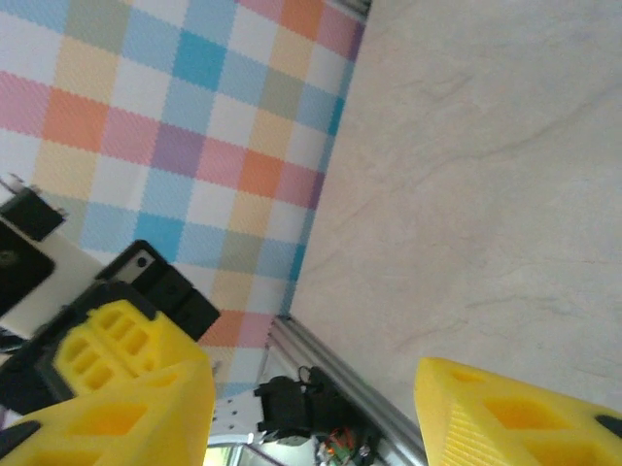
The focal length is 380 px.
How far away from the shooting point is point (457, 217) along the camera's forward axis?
49.4 centimetres

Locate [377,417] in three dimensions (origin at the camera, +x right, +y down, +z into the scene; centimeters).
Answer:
(10.2, 26.3, 54.2)

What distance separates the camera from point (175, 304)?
0.751 ft

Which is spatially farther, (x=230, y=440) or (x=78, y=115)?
(x=78, y=115)

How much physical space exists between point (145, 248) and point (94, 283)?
0.033m

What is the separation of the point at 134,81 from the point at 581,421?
2.552 feet

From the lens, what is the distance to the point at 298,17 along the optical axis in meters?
0.798

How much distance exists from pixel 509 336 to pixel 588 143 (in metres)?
0.211

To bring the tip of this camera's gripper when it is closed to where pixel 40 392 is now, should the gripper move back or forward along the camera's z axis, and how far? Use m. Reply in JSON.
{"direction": "forward", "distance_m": 0.091}

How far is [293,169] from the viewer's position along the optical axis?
33.56 inches

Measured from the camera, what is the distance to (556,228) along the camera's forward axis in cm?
38.5

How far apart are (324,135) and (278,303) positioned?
40.3 cm

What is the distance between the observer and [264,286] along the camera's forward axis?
87.4cm

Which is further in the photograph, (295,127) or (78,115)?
(295,127)

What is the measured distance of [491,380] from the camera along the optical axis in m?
0.076

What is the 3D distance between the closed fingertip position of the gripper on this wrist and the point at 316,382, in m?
0.616

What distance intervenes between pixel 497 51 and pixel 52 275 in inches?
21.36

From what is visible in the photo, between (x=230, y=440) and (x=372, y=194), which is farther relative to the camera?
(x=372, y=194)

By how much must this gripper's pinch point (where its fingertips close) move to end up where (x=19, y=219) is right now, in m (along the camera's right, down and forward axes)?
(-0.130, -0.042, 0.077)

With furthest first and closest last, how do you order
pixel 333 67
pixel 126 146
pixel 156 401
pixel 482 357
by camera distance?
pixel 333 67
pixel 126 146
pixel 482 357
pixel 156 401

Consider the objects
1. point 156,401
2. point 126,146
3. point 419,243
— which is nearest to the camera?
point 156,401

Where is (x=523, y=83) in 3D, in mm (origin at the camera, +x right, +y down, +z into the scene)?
(257, -178, 448)

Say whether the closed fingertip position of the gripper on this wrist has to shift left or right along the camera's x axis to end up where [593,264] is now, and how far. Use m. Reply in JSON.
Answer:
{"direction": "right", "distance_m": 0.264}

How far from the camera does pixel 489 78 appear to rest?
0.491 m

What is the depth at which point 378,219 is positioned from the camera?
63.4cm

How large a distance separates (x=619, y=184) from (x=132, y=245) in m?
0.408

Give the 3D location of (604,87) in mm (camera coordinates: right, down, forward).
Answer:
(291, -144, 370)
